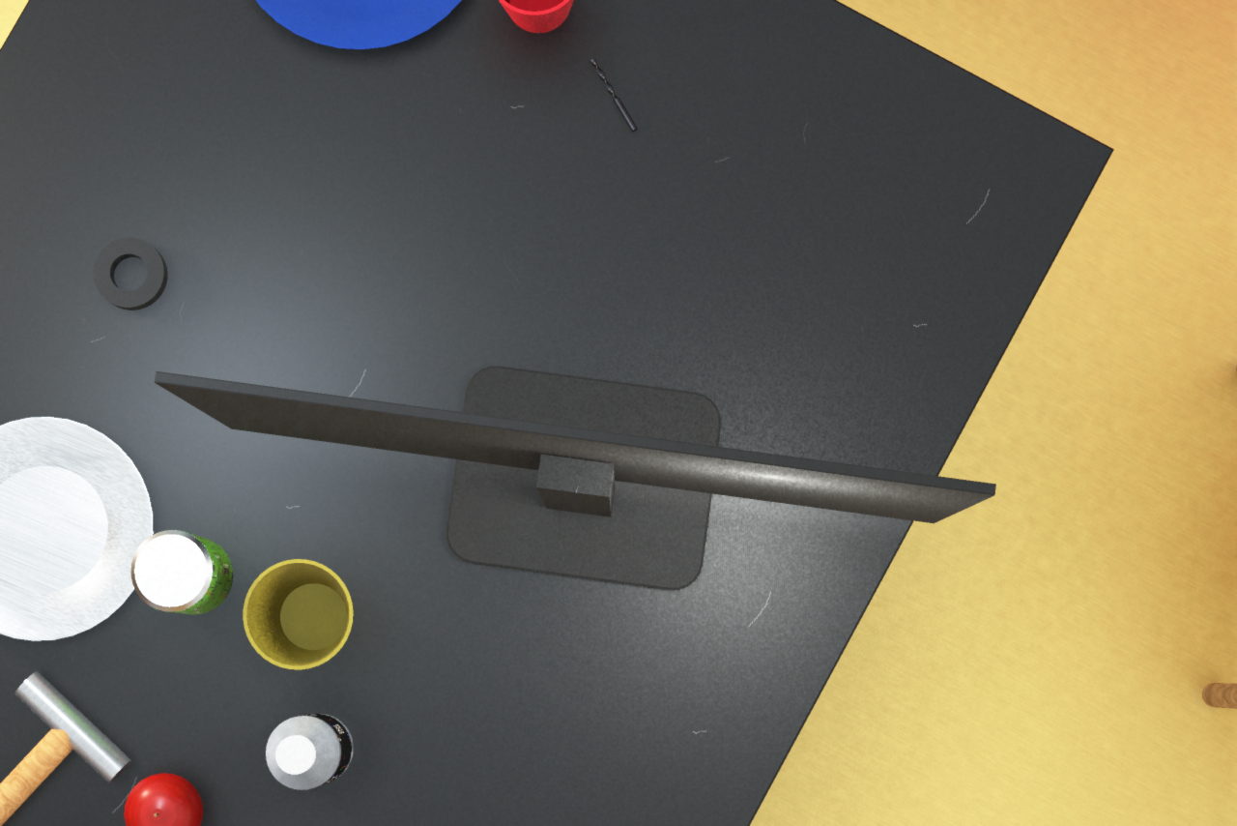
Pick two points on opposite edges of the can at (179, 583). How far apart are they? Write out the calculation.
True size ≈ 6.4 cm
Opposite edges: (176, 612), (187, 533)
Apparent size = √((187 - 176)² + (612 - 533)²) = 80 px
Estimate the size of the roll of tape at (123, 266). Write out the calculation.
True size ≈ 6.3 cm
Opposite edges: (104, 247), (156, 299)
Apparent size = √((156 - 104)² + (299 - 247)²) = 74 px
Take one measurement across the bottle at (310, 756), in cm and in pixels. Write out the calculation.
True size ≈ 5.8 cm
Opposite edges: (300, 715), (318, 786)
Apparent size = √((318 - 300)² + (786 - 715)²) = 73 px
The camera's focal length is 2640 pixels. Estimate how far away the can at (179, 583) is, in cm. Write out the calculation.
Depth = focal length · true size / apparent size = 2640 · 6.4 / 80 = 211.2 cm
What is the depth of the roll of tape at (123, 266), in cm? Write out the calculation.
Depth = focal length · true size / apparent size = 2640 · 6.3 / 74 = 224.8 cm
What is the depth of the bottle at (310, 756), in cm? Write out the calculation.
Depth = focal length · true size / apparent size = 2640 · 5.8 / 73 = 209.8 cm
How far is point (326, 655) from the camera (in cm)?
215.8
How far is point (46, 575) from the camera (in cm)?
225.0
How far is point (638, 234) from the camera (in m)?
2.280
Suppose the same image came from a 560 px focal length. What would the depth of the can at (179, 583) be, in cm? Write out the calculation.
Depth = focal length · true size / apparent size = 560 · 6.4 / 80 = 44.8 cm
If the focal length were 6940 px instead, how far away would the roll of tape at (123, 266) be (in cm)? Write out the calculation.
Depth = focal length · true size / apparent size = 6940 · 6.3 / 74 = 590.8 cm
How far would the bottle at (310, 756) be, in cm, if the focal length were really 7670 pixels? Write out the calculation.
Depth = focal length · true size / apparent size = 7670 · 5.8 / 73 = 609.4 cm
